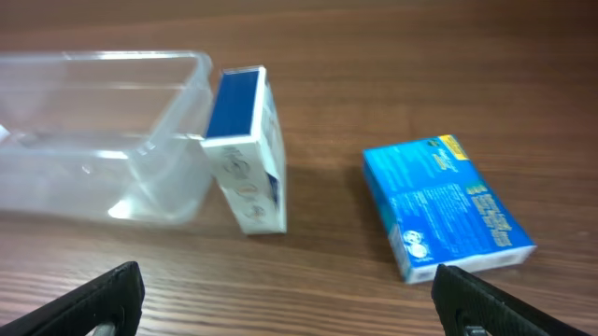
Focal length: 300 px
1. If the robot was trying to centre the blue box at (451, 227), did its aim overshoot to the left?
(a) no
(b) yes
(b) yes
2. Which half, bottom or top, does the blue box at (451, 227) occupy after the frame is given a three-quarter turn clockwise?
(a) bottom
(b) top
(b) top
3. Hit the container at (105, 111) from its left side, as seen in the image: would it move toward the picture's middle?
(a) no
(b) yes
(b) yes
